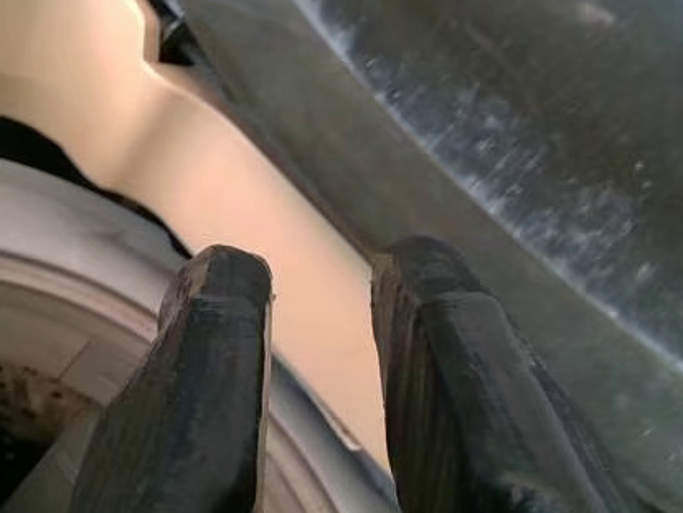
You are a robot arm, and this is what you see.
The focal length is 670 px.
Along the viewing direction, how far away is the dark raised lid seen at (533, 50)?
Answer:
Maybe 27.2 cm.
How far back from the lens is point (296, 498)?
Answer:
Close to 35.3 cm.
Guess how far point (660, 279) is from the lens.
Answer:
Point (660, 279) sits about 26.5 cm away.
